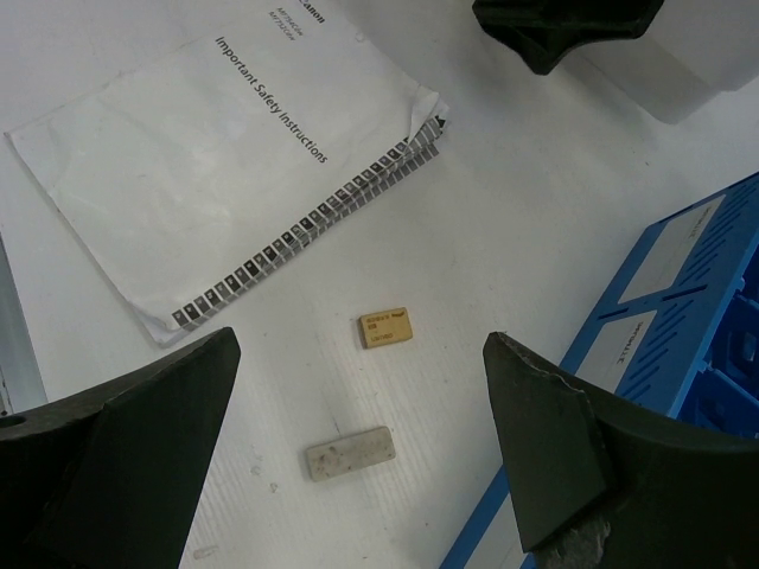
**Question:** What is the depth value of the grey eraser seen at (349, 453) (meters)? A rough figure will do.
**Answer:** It's about 0.29 m away.

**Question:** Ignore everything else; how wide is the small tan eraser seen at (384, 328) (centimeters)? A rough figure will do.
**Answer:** About 2 cm.

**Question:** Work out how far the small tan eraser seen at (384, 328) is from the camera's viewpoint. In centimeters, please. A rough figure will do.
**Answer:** Roughly 31 cm from the viewpoint.

